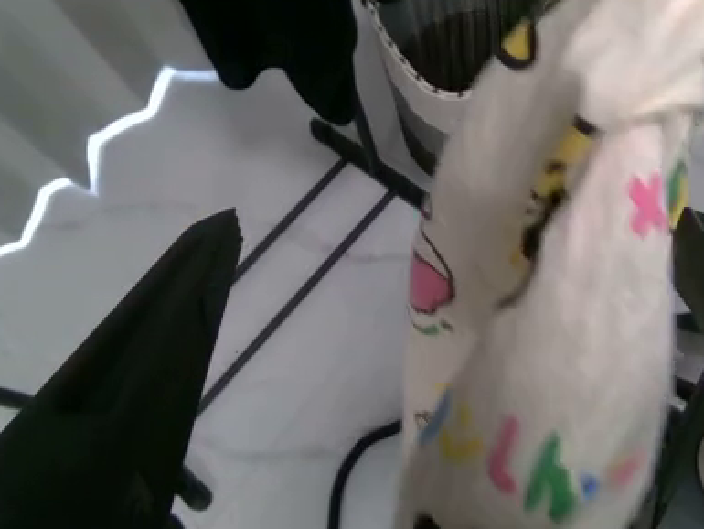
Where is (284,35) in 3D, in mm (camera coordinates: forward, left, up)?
(839, 94, 322)

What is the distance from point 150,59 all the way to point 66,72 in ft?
0.68

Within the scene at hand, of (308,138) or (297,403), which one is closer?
(297,403)

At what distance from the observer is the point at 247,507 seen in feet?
3.63

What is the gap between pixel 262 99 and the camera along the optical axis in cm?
147.2

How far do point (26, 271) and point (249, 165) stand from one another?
21.62 inches

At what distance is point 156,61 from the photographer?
152.2 centimetres

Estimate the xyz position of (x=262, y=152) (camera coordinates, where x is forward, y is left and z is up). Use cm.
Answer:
(141.3, 20.6, 26.2)

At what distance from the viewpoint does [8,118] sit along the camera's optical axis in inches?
52.13

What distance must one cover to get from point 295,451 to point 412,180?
1.989 ft

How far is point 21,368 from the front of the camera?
1306 millimetres

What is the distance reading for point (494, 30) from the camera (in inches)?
49.48

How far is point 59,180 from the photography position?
4.874ft

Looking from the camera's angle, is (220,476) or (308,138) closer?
(220,476)

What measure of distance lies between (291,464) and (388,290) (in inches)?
14.98

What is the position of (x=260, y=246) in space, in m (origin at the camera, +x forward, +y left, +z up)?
(1.314, 0.194, 0.040)

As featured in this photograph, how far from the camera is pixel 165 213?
4.581 ft

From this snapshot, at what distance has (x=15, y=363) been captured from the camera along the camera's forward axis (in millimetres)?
1314

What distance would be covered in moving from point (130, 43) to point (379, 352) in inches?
37.46

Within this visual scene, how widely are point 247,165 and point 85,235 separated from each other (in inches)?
15.75
